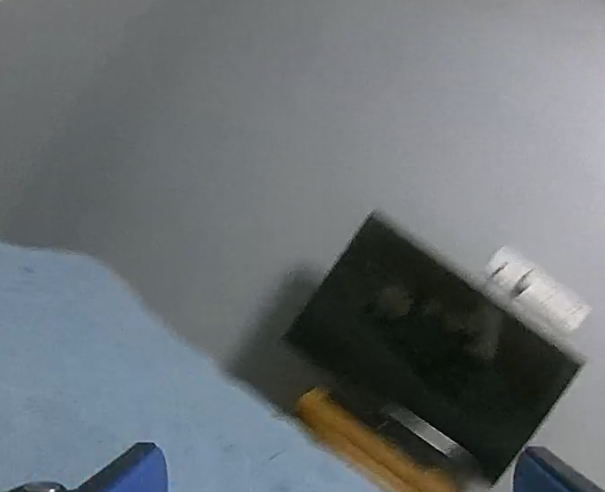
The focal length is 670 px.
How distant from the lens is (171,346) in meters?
1.114

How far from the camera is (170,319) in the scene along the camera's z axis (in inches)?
85.07

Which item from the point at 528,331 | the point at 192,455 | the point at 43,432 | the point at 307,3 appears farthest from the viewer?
the point at 307,3

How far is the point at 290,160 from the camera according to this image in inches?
85.27

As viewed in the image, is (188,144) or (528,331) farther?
(188,144)

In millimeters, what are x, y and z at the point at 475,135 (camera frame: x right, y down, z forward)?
(555, -364, 2067)

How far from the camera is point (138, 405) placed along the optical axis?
82.1 centimetres

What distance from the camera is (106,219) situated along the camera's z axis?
224.9 cm

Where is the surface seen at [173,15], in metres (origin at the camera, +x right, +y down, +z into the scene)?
(-0.481, -0.857, 2.317)

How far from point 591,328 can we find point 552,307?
141 millimetres

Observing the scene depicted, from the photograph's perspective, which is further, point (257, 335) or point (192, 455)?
point (257, 335)

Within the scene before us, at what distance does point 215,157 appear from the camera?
2.214m

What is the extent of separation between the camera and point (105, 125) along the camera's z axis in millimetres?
2299

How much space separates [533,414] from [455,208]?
0.685 m

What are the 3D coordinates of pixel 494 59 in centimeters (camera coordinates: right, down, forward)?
(63.6, -63.3, 208.6)

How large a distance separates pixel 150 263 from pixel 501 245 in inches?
45.54

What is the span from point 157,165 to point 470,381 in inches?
49.70

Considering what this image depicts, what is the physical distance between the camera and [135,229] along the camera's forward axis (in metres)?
2.226

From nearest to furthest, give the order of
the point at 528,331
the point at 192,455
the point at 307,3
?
the point at 192,455
the point at 528,331
the point at 307,3

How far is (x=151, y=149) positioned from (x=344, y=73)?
2.343 ft

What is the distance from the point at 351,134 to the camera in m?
2.141

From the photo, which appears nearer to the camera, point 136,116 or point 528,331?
point 528,331

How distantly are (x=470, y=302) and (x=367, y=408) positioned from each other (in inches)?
17.06
